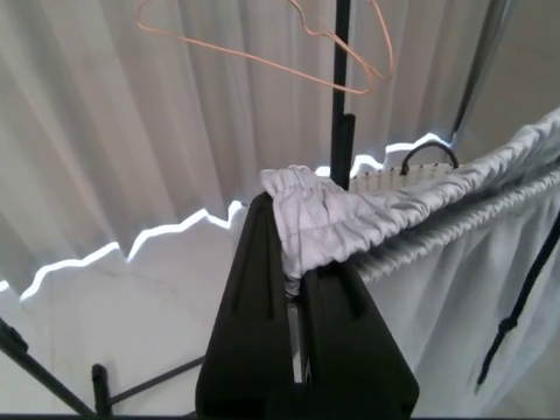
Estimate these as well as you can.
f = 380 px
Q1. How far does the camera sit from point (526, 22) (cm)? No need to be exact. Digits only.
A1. 131

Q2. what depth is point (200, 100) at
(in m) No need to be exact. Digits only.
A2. 1.26

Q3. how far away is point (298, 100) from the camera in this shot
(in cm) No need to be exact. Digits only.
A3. 146

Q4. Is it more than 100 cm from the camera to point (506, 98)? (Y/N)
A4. Y

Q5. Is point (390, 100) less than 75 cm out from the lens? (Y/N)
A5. N

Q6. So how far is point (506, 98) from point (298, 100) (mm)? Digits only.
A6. 763

